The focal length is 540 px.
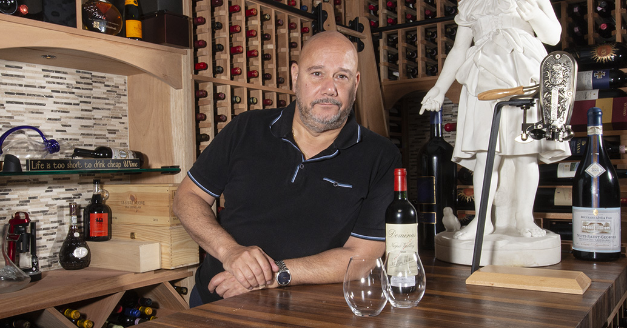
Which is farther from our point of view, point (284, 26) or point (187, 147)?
point (284, 26)

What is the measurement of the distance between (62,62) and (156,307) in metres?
1.15

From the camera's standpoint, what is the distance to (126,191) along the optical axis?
238 cm

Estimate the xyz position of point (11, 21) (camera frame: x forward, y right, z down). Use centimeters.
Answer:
(182, -104, -49)

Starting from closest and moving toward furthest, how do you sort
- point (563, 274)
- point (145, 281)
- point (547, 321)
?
point (547, 321)
point (563, 274)
point (145, 281)

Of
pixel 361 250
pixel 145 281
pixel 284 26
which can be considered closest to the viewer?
pixel 361 250

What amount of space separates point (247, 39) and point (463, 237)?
188 cm

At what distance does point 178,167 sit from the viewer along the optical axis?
95.9 inches

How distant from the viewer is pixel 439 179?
2.07m

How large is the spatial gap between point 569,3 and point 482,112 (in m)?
2.06

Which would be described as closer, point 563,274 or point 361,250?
point 563,274

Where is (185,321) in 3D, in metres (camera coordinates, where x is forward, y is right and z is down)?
(0.96, -0.23, 0.28)

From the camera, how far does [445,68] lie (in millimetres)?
1699

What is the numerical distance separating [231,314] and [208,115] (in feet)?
5.58

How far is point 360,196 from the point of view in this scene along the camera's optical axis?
1.63 meters

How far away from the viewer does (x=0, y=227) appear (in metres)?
1.85

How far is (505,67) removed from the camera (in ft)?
5.08

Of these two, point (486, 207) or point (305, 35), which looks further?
point (305, 35)

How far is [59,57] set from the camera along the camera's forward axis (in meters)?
2.17

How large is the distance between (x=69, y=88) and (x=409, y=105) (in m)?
2.45

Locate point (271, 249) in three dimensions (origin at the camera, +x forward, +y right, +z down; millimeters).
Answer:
(1639, -129, 261)

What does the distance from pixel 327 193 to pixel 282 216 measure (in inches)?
6.0

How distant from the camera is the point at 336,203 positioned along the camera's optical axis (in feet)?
5.31
